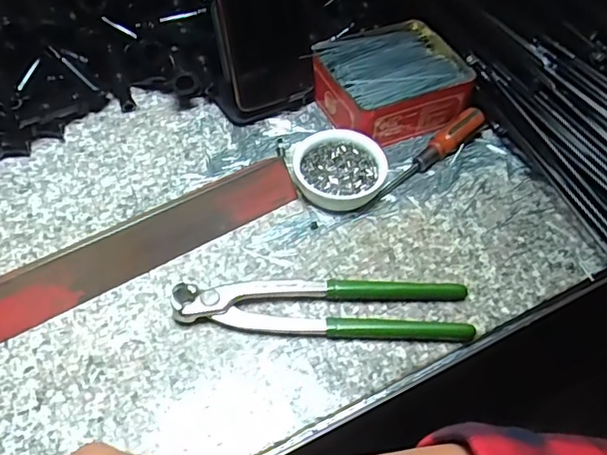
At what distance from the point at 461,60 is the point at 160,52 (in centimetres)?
26.9

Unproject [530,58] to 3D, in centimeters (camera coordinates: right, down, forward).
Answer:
(19.3, -14.4, 47.4)

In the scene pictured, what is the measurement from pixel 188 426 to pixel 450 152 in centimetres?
30.1

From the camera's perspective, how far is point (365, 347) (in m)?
0.37

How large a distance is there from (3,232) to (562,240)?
42.5cm

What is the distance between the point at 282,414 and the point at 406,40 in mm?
366

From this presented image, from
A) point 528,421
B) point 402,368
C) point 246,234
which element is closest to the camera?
point 402,368

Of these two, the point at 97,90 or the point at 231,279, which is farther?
the point at 97,90

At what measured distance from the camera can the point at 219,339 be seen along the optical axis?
0.37 m

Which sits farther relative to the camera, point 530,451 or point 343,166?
point 343,166

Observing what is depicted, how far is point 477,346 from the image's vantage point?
386 mm

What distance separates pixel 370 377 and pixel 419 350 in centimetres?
3.9

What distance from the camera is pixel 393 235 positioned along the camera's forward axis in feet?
1.41

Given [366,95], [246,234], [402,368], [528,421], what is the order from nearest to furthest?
[402,368]
[246,234]
[366,95]
[528,421]

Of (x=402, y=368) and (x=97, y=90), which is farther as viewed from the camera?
(x=97, y=90)

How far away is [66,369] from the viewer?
349 mm

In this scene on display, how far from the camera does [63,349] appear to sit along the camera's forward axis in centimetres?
35.7

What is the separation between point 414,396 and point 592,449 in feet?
1.84

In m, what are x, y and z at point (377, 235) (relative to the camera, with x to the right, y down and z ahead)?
(0.057, 0.007, 0.430)

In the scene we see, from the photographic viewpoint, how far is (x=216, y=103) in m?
0.51

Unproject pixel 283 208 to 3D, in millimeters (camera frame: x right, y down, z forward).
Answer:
(-16, -15, 442)

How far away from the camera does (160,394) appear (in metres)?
0.34

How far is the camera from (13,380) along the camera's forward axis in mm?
342
